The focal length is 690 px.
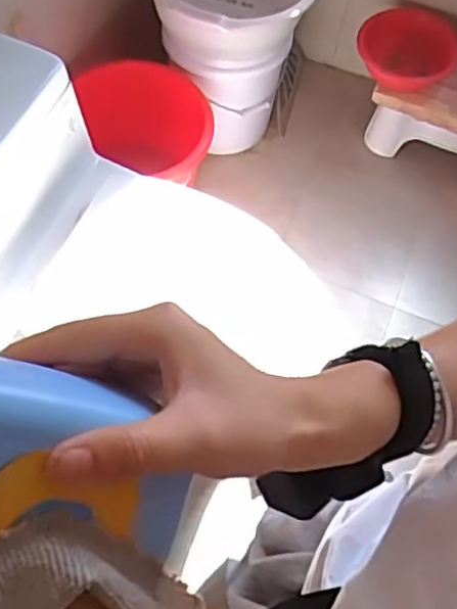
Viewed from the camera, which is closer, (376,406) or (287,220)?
(376,406)

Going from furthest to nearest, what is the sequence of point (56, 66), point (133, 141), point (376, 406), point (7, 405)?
point (133, 141)
point (56, 66)
point (376, 406)
point (7, 405)

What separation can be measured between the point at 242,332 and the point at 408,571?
4.236 feet

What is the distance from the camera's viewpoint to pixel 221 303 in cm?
156.9

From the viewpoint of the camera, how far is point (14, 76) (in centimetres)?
110.5

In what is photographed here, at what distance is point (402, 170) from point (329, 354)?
0.625 meters

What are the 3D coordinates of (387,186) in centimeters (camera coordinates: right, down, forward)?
(45.3, -33.8, 194.6)

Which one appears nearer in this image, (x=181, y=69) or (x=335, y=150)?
(x=181, y=69)

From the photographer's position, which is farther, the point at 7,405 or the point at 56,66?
the point at 56,66

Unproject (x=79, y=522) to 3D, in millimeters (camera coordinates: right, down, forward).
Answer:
(-51, 73, 243)

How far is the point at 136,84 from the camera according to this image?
1594 millimetres

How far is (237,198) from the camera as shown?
1.767 meters

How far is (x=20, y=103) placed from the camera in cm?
112.6

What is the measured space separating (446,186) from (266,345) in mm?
740

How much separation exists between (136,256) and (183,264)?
0.367ft

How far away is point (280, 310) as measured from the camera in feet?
5.316

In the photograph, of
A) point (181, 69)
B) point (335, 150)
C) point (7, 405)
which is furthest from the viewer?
point (335, 150)

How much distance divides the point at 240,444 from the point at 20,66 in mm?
1019

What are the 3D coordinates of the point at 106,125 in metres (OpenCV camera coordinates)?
(-0.316, -0.466, 1.730)

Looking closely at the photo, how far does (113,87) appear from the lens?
5.266 feet

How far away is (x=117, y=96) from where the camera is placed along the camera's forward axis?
5.360 ft

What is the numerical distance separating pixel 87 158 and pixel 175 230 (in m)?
0.252

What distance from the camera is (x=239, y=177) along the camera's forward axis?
1819mm
